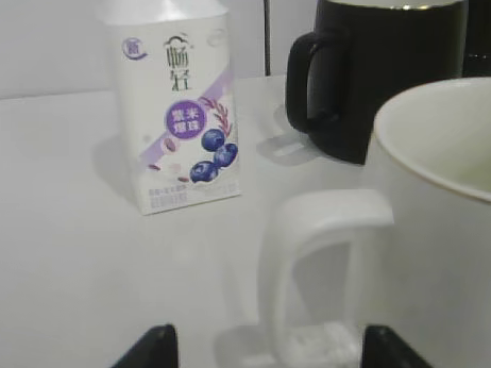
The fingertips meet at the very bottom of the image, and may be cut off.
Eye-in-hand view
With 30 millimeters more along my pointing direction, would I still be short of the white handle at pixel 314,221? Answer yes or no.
no
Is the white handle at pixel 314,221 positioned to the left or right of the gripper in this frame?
right
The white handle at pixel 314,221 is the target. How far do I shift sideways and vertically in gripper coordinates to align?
right by 12 millimeters, up by 27 millimeters
